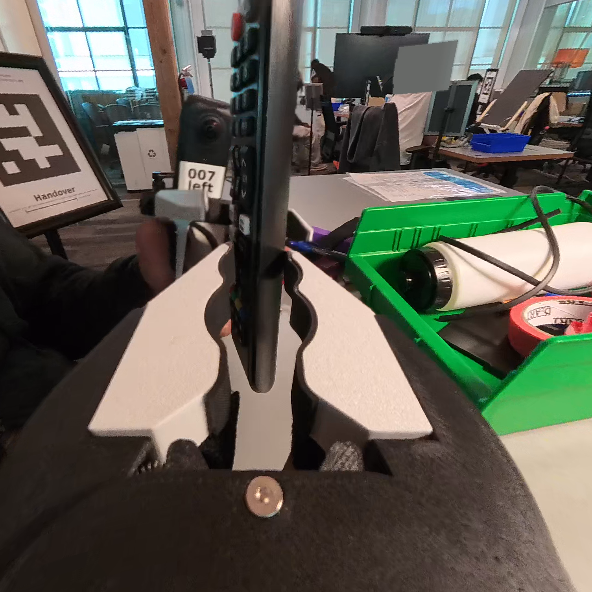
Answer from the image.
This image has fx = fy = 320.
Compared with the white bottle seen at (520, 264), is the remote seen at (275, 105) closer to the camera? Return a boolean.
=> true
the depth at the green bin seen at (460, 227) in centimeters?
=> roughly 37.6 cm
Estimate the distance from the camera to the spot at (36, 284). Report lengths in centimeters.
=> roughly 34.8 cm
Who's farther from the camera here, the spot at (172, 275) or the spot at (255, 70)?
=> the spot at (172, 275)
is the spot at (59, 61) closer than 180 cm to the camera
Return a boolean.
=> false
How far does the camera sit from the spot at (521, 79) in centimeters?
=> roughly 257.7 cm
